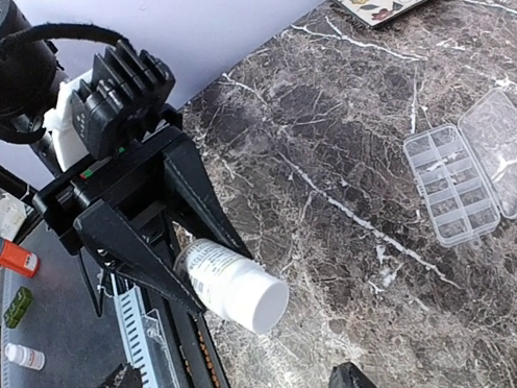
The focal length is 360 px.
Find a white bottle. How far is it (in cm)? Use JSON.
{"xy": [230, 283], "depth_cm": 16.6}
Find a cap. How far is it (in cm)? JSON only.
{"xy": [256, 305], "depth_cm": 15.7}
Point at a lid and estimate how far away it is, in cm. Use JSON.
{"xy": [505, 143], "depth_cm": 30.2}
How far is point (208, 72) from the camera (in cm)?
66.5
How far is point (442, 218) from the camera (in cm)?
30.8
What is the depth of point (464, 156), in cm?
32.3
